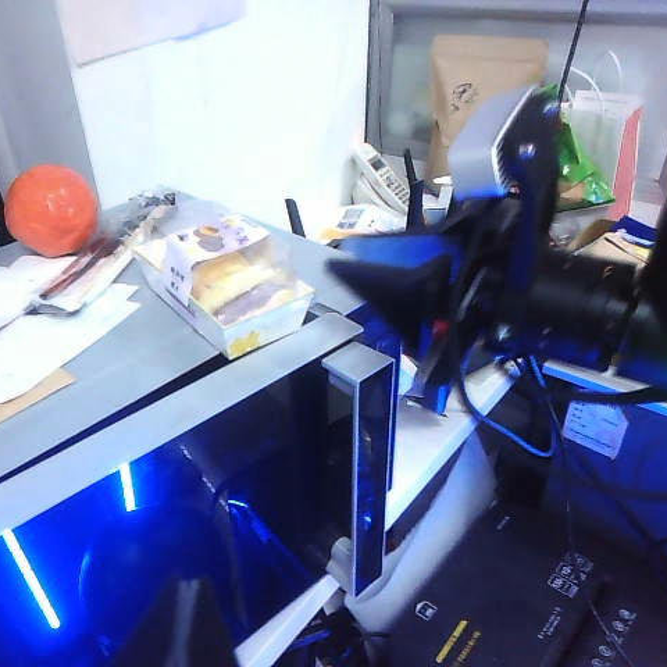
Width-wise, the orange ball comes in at 7.5 centimetres.
